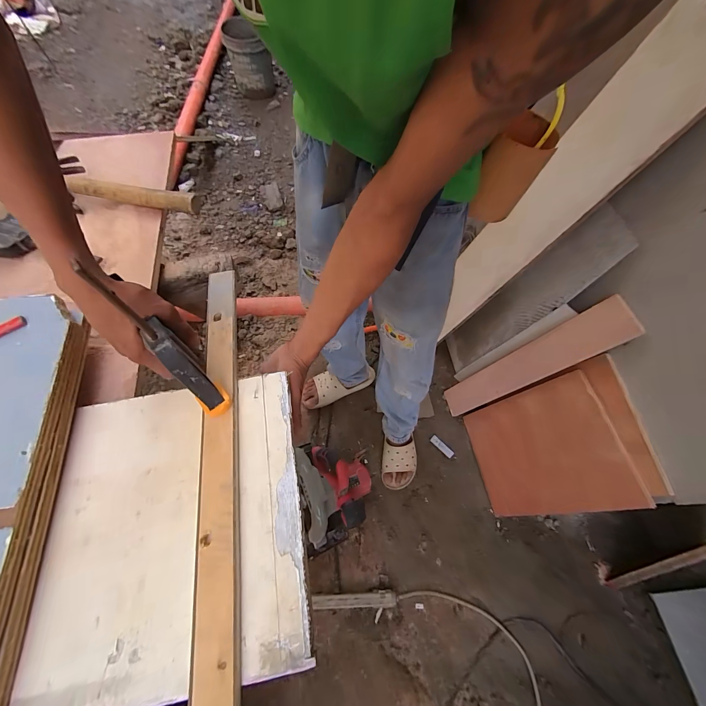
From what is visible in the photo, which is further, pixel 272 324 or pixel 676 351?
pixel 272 324

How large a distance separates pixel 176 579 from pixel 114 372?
0.29 metres

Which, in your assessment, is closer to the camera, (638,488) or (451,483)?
(638,488)

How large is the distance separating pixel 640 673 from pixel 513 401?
2.141ft

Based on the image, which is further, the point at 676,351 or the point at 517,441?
the point at 517,441

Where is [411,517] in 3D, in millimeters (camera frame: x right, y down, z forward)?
(173, 487, 887)

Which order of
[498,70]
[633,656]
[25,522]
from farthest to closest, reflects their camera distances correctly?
[633,656] → [25,522] → [498,70]

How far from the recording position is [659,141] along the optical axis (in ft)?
1.78

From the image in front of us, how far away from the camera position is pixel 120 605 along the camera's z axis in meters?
0.30

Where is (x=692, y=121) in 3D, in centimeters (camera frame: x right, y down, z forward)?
(58.0, -39.5, 51.2)

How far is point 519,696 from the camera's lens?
0.69 m

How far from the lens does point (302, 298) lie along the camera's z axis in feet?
2.37

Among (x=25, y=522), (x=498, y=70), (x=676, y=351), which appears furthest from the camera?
(x=676, y=351)

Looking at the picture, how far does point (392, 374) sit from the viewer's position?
2.423 ft

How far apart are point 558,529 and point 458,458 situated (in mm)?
310

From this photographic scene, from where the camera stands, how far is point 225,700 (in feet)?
0.84

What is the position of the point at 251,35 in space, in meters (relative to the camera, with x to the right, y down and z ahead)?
(-0.611, -1.909, 1.803)

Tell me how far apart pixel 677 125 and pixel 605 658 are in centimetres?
113.3

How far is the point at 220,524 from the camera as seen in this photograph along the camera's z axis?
0.32m

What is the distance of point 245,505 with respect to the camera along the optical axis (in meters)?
0.34

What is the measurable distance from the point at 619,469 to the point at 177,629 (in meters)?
0.81

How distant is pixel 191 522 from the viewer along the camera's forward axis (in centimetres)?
32.2

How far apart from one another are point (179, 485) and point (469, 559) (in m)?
0.81
